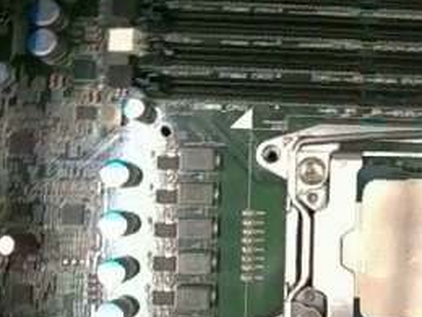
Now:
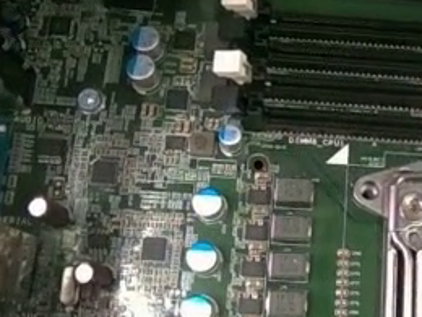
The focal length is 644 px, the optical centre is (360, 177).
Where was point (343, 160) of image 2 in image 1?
[247, 124]
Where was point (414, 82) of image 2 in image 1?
[315, 44]
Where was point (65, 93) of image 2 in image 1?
out of view
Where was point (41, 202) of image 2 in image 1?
out of view
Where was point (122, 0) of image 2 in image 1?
out of view
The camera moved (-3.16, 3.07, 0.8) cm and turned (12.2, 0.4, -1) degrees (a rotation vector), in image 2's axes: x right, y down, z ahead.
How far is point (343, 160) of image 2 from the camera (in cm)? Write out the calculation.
Same point in image 1: (247, 124)
Lens distortion: small
Without the rotation = (247, 124) rotated by (-12.2, -0.4, 1) degrees = (242, 260)
Shift in x = 242 - 343 = -101 px
Pixels from centre = 242 - 360 = -118 px
Depth = (focal length * move right - pixels from centre * move ahead) / shift = (644 * (-3.16) - (-118) * 0.8) / (-101) = (-2035.04 - (-94.4)) / (-101) = -1940.64 / (-101) = 19.2 cm
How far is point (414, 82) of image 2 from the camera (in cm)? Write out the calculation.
Same point in image 1: (315, 44)
Lens distortion: small
Without the rotation = (315, 44) rotated by (-12.2, -0.4, 1) degrees = (313, 182)
Shift in x = 313 - 414 = -101 px
Pixels from centre = 313 - 360 = -47 px
Depth = (focal length * move right - pixels from centre * move ahead) / shift = (644 * (-3.16) - (-47) * 0.8) / (-101) = (-2035.04 - (-37.6)) / (-101) = -1997.44 / (-101) = 19.8 cm
